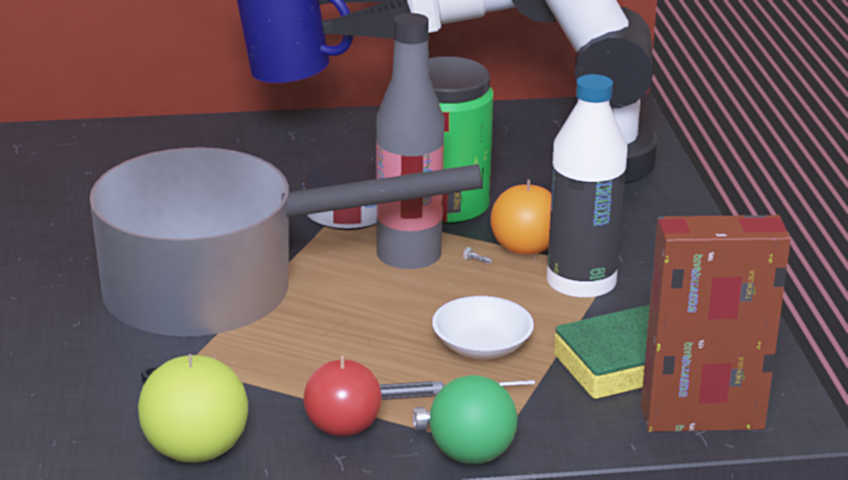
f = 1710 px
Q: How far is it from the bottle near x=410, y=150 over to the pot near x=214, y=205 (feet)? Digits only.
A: 0.7
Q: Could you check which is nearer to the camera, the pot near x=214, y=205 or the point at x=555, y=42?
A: pot near x=214, y=205
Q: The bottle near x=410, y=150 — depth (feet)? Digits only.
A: 4.9
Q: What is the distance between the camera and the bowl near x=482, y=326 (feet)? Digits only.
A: 4.8
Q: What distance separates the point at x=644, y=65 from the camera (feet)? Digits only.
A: 5.4
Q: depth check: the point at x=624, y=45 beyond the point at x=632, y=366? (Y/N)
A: Y
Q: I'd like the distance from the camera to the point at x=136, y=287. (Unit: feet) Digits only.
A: 4.7
